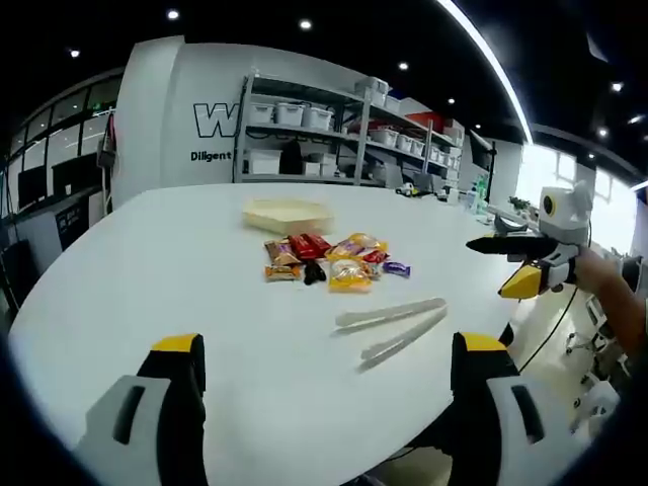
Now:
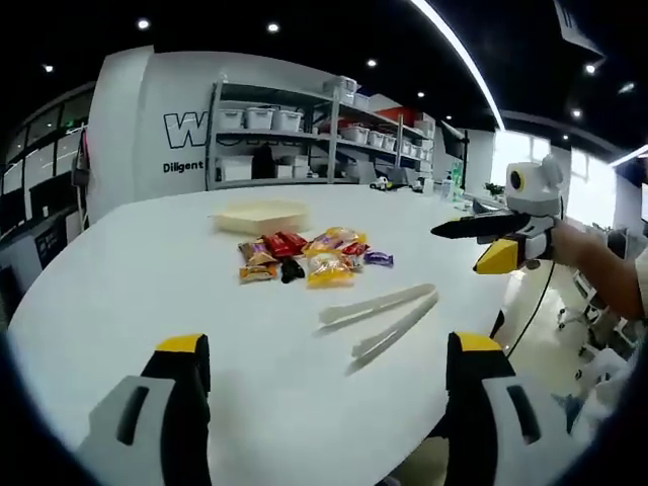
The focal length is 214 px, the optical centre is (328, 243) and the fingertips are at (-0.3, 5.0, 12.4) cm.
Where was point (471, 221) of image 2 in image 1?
[503, 239]
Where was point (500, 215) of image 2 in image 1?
[531, 236]
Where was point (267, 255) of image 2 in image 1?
[292, 256]
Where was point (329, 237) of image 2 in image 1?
[352, 243]
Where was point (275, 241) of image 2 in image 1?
[301, 243]
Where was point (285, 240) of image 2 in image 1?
[309, 242]
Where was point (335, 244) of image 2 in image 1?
[357, 250]
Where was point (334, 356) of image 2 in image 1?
[344, 358]
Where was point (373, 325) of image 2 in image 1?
[384, 332]
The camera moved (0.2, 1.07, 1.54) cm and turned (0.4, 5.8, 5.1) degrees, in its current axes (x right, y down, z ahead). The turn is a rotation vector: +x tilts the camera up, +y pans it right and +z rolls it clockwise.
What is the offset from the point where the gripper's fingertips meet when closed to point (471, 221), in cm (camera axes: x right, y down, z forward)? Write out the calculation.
In image 1: (503, 239)
Lens distortion: too large to triangulate
Estimated depth ~ 23.6 cm
Right of the camera ~ 18.9 cm
Down from the camera ~ -2.9 cm
Offset = (right, down, depth) - fingertips = (18.9, -2.9, 23.6) - (-0.3, 5.0, 12.4) = (19.2, -7.9, 11.2) cm
Between the fingers? no
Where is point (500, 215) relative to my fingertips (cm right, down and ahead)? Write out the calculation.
In image 1: (531, 236)
Lens distortion: too large to triangulate
Estimated depth ~ 21.1 cm
Right of the camera ~ 22.6 cm
Down from the camera ~ -3.6 cm
Offset = (right, down, depth) - fingertips = (22.6, -3.6, 21.1) - (-0.3, 5.0, 12.4) = (22.9, -8.6, 8.7) cm
Between the fingers? no
